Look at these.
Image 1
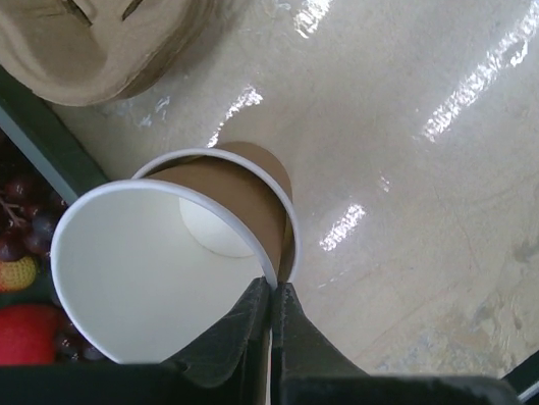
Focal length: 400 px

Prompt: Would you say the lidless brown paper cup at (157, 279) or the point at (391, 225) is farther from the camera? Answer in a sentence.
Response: Checking the lidless brown paper cup at (157, 279) against the point at (391, 225), the farther from the camera turns out to be the point at (391, 225).

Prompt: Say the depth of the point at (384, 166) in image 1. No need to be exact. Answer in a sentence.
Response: The camera's distance to the point at (384, 166) in image 1 comes out to 25 cm.

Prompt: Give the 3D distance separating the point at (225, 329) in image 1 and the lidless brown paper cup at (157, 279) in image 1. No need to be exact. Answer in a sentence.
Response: The lidless brown paper cup at (157, 279) in image 1 lies at a distance from the point at (225, 329) in image 1 of about 10 cm.

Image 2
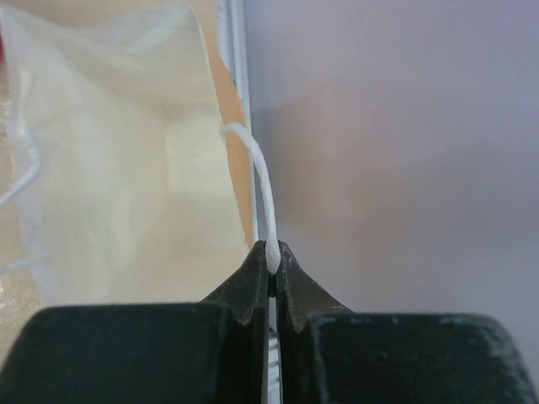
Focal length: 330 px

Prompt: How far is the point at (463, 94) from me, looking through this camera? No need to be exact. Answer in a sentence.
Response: Relative to the camera, the point at (463, 94) sits at a depth of 21 cm.

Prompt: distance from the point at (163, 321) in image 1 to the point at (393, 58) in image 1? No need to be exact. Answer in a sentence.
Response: The distance from the point at (163, 321) in image 1 to the point at (393, 58) in image 1 is 19 cm.

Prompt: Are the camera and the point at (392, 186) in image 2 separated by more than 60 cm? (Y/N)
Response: N

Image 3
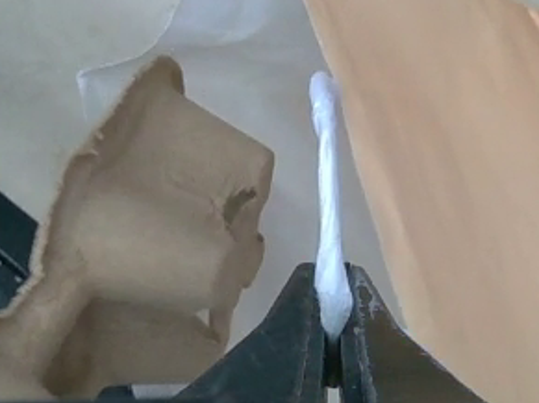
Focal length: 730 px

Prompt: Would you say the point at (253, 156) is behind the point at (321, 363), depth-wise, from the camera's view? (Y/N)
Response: Y

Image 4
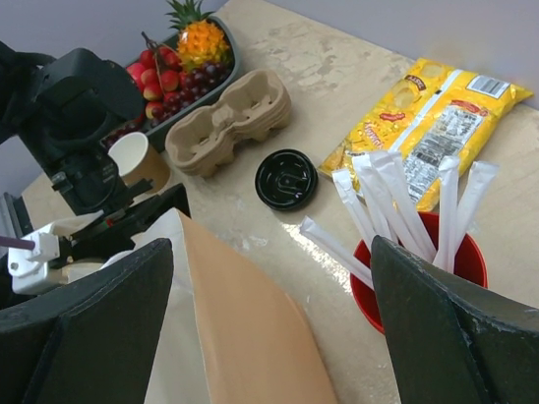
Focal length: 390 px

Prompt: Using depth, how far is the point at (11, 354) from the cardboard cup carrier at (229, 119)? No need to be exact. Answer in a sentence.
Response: A string stretched from the point at (11, 354) to the cardboard cup carrier at (229, 119) would measure 57 cm.

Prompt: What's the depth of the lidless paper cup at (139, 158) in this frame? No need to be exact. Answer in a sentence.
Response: The lidless paper cup at (139, 158) is at a depth of 63 cm.

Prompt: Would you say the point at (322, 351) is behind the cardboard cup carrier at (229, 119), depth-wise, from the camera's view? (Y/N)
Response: N

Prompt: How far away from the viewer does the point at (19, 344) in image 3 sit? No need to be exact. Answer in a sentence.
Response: The point at (19, 344) in image 3 sits 17 cm from the camera.

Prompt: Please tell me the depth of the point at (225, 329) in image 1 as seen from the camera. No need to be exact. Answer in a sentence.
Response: Measured from the camera, the point at (225, 329) in image 1 is 9 cm away.

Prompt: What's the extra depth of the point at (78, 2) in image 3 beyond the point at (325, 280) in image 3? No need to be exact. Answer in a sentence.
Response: Along the optical axis, the point at (78, 2) in image 3 is offset behind the point at (325, 280) in image 3 by 45 cm.

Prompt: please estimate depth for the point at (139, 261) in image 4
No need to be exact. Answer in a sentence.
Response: Measured from the camera, the point at (139, 261) in image 4 is 11 cm away.

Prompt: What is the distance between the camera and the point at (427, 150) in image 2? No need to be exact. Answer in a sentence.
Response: The distance from the camera to the point at (427, 150) in image 2 is 24 cm.

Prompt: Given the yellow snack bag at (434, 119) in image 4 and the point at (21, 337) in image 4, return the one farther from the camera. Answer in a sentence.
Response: Comparing the point at (21, 337) in image 4 and the yellow snack bag at (434, 119) in image 4, the more distant object is the yellow snack bag at (434, 119) in image 4.

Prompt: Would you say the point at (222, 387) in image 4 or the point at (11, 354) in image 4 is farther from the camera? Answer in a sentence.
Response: Of the point at (222, 387) in image 4 and the point at (11, 354) in image 4, the more distant from the viewpoint is the point at (222, 387) in image 4.

